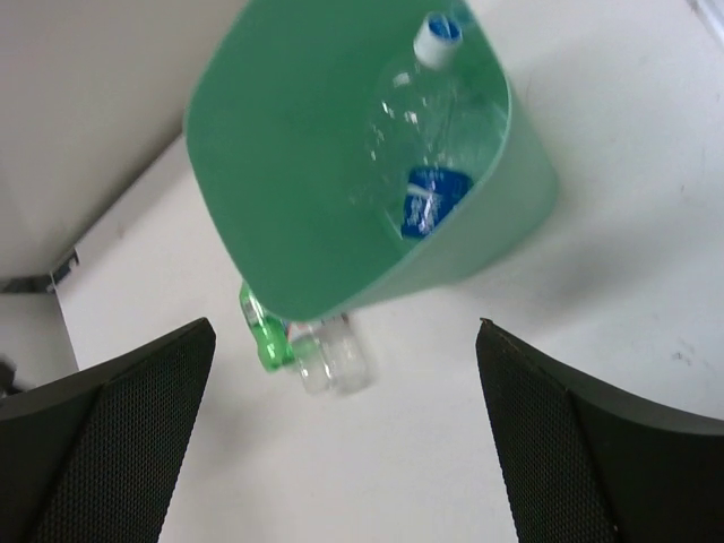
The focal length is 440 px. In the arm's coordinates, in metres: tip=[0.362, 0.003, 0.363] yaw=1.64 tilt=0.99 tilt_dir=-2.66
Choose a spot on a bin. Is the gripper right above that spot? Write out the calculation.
Bin: at (328, 170)
Spot straight below the gripper: (537, 292)
Offset right in the picture ≈ -0.172 m
Offset up in the picture ≈ 0.118 m
Picture right, in the arm's axes = (cos(yaw), sin(yaw)) = (cos(1.64), sin(1.64)) = (-0.069, 0.998)
Picture up, in the arm's axes = (-sin(yaw), cos(yaw)) = (-0.998, -0.069)
Move = offset right × picture right + offset up × picture up = -0.172 × (-0.069, 0.998) + 0.118 × (-0.998, -0.069) = (-0.106, -0.180) m
Target = tip + move = (0.362, 0.003) + (-0.106, -0.180) = (0.256, -0.177) m
Distance to move = √((-0.106)² + (-0.180)²) = 0.209 m
Lined up (within 0.02 m)? 0.209 ≥ 0.02, so no
